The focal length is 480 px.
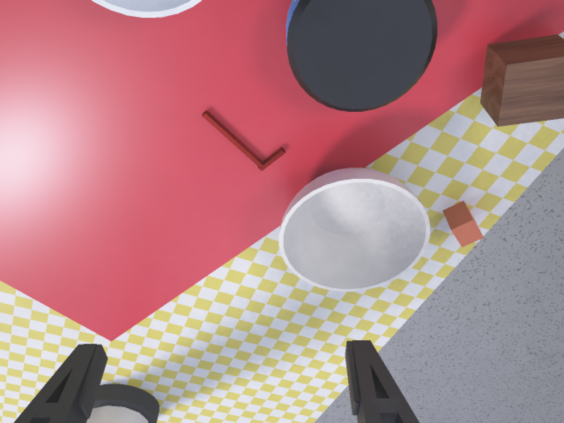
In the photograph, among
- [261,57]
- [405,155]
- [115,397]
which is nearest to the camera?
[261,57]

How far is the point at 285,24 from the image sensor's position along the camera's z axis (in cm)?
29.3

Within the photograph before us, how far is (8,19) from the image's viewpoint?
291mm

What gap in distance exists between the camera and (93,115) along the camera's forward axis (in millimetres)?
332

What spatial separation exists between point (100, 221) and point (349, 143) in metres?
0.212

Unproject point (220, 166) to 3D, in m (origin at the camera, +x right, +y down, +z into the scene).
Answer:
(-0.046, -0.034, 0.358)

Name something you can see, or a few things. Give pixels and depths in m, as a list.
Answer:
- can (359, 49): 0.268 m
- bowl (353, 230): 0.392 m
- block (524, 80): 0.281 m
- hex key (241, 145): 0.341 m

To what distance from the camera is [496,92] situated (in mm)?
295

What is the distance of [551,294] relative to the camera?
145.7cm

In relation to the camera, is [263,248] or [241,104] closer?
[241,104]

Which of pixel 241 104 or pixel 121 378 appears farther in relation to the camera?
pixel 121 378

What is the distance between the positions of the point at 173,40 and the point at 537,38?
0.228m

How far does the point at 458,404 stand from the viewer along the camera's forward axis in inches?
72.68

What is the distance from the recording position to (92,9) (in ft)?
0.943

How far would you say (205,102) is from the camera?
1.068ft

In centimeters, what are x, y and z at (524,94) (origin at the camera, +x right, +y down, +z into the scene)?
(14.6, -7.0, 28.7)

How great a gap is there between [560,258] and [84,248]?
136.2cm

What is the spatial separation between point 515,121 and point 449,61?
0.184 ft
